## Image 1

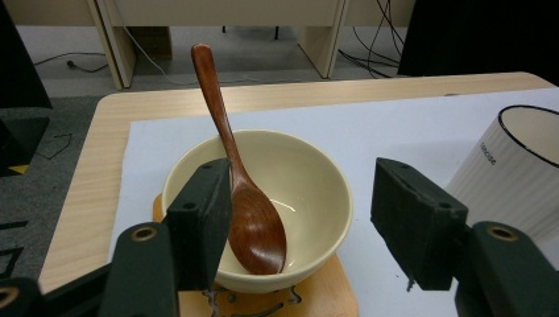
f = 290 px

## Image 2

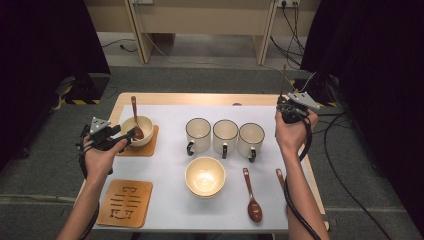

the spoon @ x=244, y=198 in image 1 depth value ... 21 cm.
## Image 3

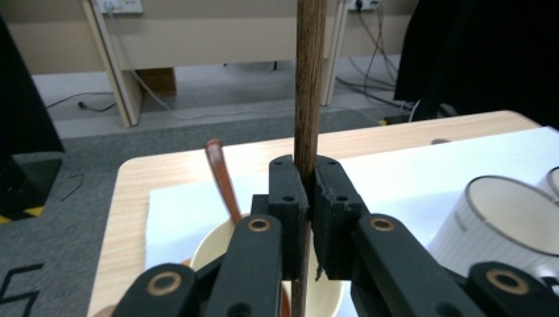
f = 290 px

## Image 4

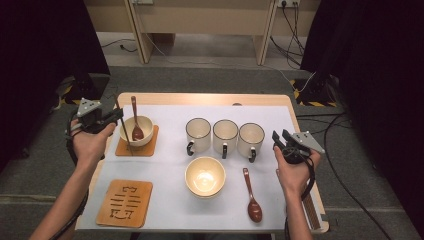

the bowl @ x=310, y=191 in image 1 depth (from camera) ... 23 cm.
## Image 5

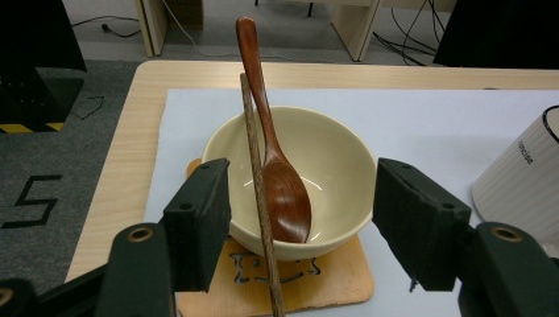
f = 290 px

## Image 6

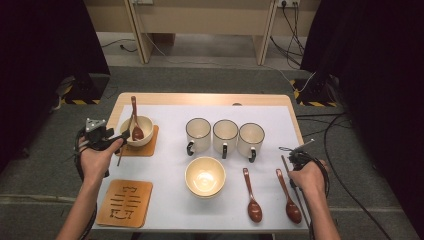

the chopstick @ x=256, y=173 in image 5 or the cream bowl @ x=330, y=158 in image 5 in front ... The chopstick.
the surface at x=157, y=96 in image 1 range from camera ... 41 cm.
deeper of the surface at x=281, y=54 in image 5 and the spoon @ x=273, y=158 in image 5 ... The surface at x=281, y=54 in image 5.
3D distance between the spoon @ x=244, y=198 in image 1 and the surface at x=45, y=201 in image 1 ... 112 cm.
